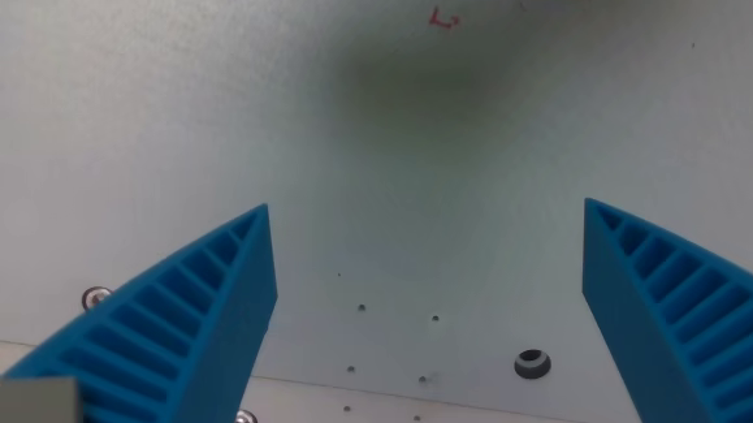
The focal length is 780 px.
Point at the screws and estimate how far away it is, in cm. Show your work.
Location: (532, 365)
Edges: (514, 364), (550, 364)
Size in pixels = 550 - 514 = 36 px
Physical size ≈ 1.7 cm
Distance from the camera = focal length * physical size / size in pixels = 780 * 1.7 / 36 = 36.8 cm
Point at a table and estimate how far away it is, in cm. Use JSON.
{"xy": [195, 40], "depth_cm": 30.4}
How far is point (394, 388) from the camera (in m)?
0.378
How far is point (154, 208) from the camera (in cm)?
33.6
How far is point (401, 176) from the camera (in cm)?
33.1
